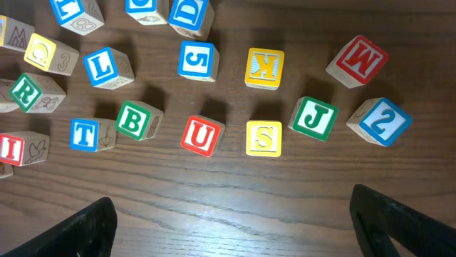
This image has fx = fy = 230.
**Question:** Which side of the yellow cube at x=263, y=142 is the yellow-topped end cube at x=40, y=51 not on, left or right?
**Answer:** right

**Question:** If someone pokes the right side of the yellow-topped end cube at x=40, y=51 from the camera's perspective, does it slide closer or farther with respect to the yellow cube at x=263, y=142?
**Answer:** farther

